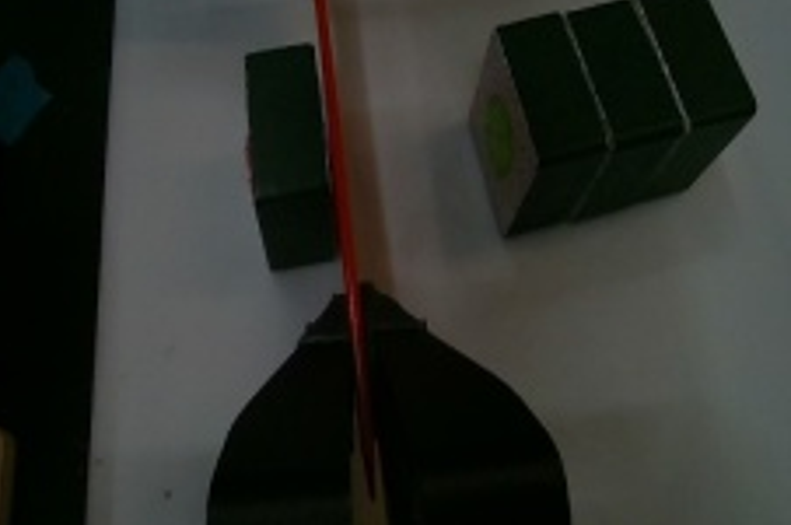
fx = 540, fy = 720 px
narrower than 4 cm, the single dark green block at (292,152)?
Yes
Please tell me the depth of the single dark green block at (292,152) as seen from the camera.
The single dark green block at (292,152) sits about 14.7 cm away.
